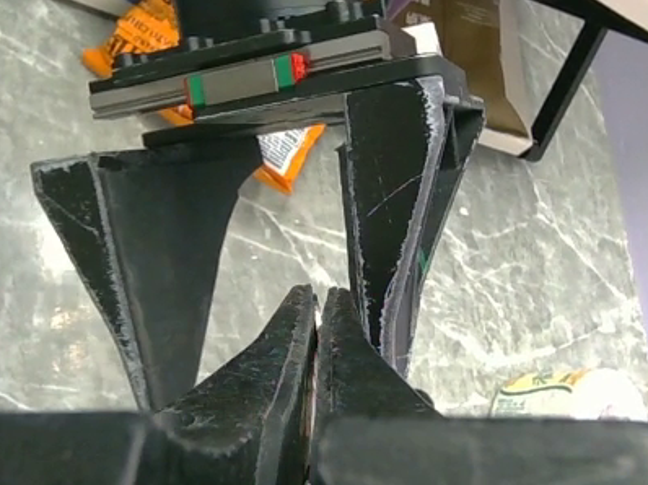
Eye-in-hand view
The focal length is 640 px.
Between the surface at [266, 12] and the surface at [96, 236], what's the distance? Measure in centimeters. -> That's roughly 7.4 cm.
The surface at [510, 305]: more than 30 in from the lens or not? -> No
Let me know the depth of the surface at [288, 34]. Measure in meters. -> 0.154 m, roughly.
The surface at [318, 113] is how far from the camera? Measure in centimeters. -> Roughly 16.6 cm.
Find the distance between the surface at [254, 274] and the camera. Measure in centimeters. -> Its depth is about 48.5 cm.
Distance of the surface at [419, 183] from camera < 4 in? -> No
